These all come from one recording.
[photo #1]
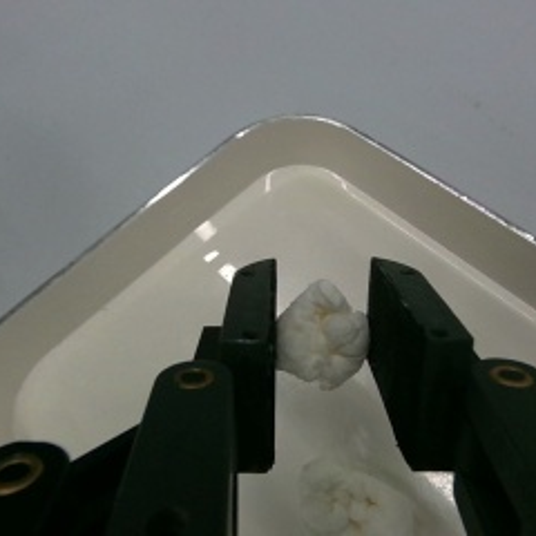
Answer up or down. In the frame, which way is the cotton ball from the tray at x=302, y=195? down
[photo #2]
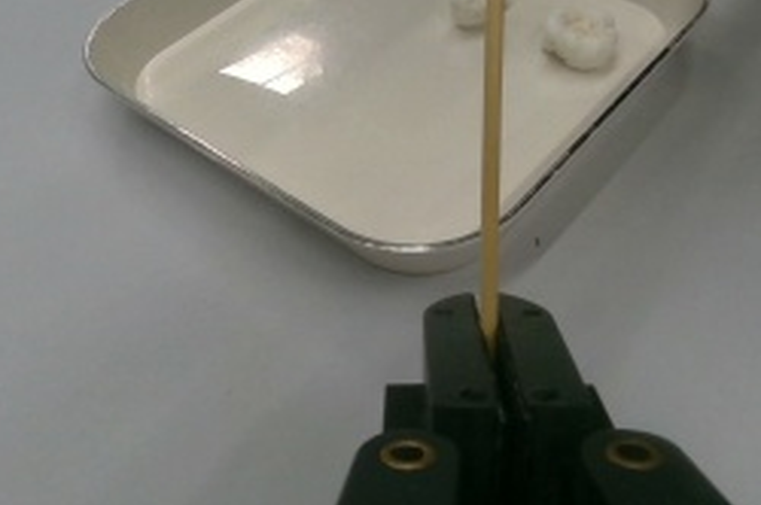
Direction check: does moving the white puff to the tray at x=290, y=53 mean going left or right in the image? left
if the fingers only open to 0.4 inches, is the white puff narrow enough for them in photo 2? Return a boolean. false
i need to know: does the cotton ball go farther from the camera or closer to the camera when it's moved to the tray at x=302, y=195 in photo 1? farther
